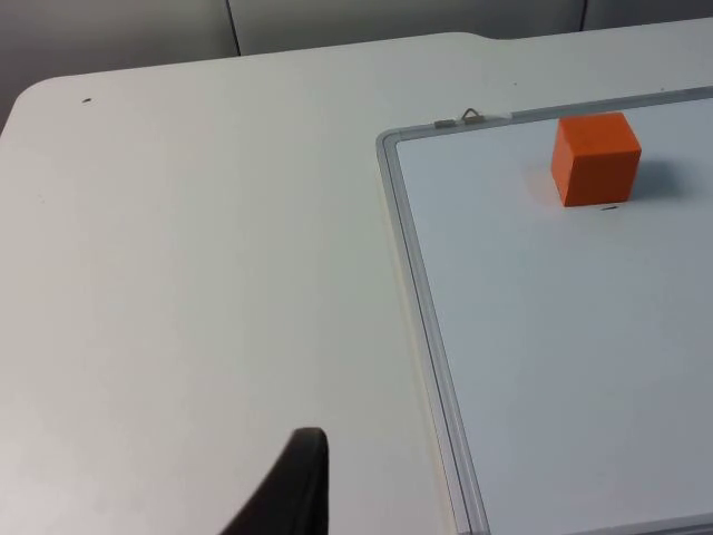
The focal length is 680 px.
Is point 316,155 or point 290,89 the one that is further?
point 290,89

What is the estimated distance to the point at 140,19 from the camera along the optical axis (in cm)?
75.0

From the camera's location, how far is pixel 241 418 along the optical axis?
440mm

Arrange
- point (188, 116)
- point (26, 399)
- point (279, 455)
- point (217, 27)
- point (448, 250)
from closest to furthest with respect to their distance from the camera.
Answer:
point (279, 455)
point (26, 399)
point (448, 250)
point (188, 116)
point (217, 27)

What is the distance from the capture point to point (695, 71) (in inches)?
25.94

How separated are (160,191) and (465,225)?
10.47 inches

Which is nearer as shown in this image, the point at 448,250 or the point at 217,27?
the point at 448,250

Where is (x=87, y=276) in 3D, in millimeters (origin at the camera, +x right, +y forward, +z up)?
(-211, 535, 2)

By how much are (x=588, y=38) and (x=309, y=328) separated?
1.496 feet

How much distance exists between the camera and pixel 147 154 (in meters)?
0.636

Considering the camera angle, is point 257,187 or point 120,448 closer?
point 120,448

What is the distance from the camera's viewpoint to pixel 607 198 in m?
0.529

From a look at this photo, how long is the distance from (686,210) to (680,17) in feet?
1.253

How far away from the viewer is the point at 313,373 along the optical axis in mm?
459

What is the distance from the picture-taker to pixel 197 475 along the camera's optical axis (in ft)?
1.365

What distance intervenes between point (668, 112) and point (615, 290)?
224mm

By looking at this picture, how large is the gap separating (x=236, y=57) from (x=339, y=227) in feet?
0.977

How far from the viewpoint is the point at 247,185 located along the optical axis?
23.46 inches

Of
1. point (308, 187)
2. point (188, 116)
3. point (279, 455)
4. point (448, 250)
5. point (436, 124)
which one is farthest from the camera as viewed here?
point (188, 116)

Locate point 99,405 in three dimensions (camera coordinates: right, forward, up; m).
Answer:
(-0.172, 0.455, -0.083)

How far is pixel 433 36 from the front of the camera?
74.2cm

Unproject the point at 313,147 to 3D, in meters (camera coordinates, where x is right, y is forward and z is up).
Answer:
(-0.042, 0.624, 0.121)
